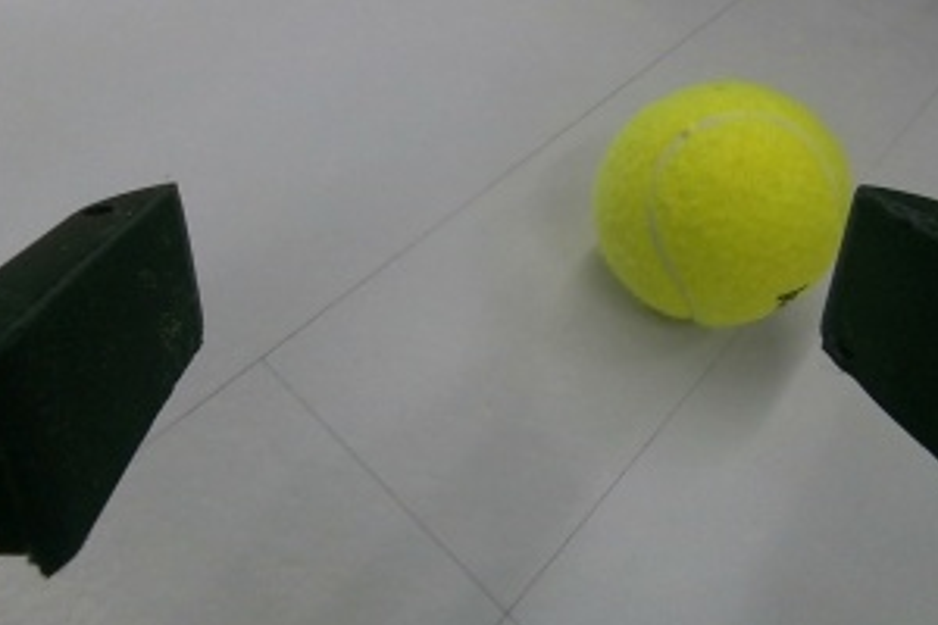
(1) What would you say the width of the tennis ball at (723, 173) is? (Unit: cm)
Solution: 6.3 cm.
